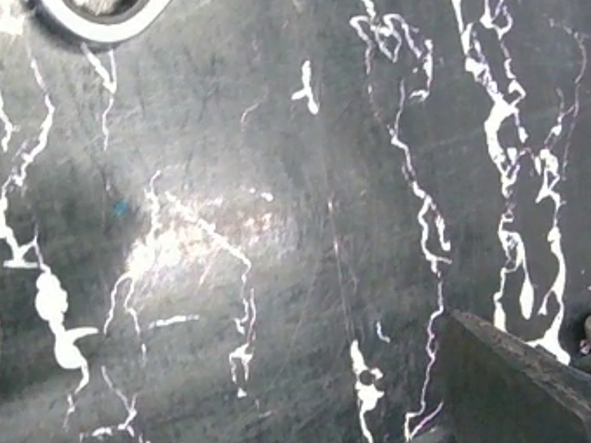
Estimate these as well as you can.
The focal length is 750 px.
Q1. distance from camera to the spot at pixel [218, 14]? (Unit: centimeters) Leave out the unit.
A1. 22.0

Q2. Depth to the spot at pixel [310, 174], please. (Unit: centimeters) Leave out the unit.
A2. 24.3

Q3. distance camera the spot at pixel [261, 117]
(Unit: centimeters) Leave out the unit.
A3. 23.1

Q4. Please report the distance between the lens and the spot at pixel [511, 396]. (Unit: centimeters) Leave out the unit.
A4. 11.6

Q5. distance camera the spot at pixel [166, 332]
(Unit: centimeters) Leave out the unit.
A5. 22.3

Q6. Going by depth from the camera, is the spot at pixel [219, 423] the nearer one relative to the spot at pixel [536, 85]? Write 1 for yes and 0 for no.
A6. 1

